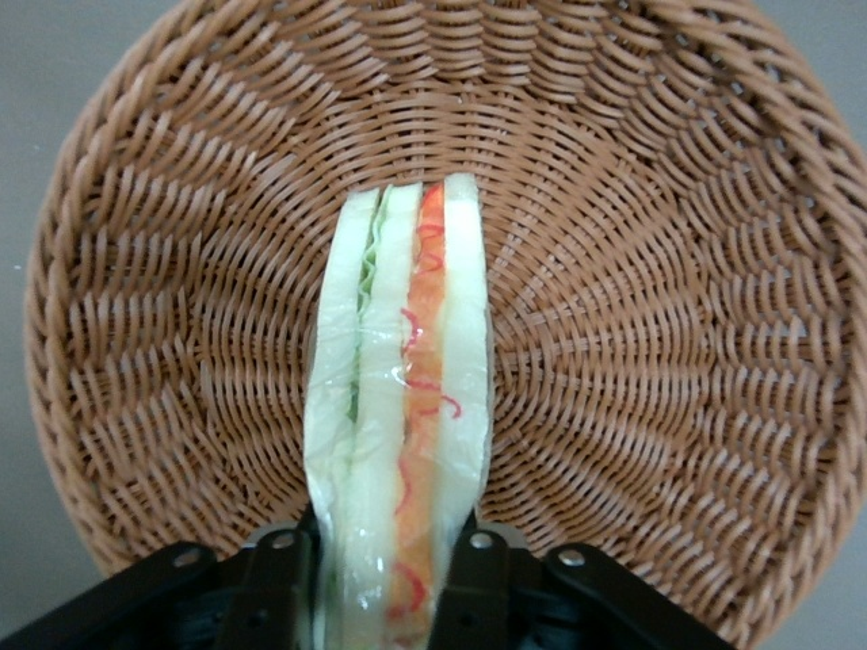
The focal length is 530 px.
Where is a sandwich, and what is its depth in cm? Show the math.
Pixel: (400, 434)
Edges: (305, 411), (491, 411)
Size in pixels = 491 - 305 = 186 px
Real size ≈ 5.0 cm
Distance = focal length · real size / size in pixels = 530 · 5.0 / 186 = 14.2 cm
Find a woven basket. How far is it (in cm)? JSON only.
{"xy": [650, 340], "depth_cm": 20.7}
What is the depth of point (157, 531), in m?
0.206
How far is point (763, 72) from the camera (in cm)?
15.3
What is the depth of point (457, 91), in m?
0.200
